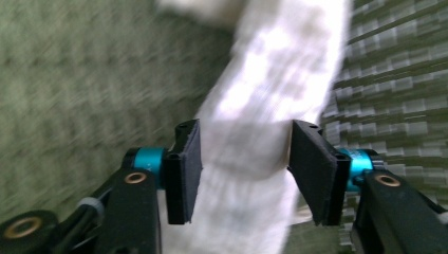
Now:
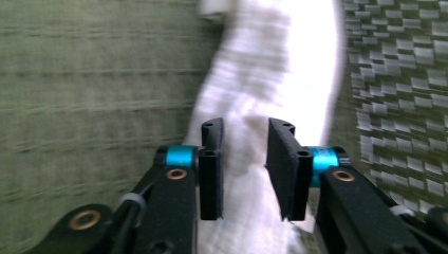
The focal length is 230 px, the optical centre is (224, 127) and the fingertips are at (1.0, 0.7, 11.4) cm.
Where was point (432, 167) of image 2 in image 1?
[407, 152]
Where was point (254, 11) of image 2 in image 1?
out of view
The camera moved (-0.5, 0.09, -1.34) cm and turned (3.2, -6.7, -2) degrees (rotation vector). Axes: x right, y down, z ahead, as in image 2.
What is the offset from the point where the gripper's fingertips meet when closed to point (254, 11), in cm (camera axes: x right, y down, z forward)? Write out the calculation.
In image 1: out of view, so can't triangulate
Depth by eye: about 14.1 cm
Right of the camera = (x - centre x) * depth / focal length = (254 - 224) * 14.1 / 230 = 1.8 cm
Down from the camera = (y - centre y) * depth / focal length = (11 - 127) * 14.1 / 230 = -7.1 cm
Offset = (right, down, depth) - fingertips = (1.8, -7.1, 14.1) - (1.0, 0.7, 11.4) = (0.8, -7.8, 2.7) cm
Is that point where the fingertips would close? no
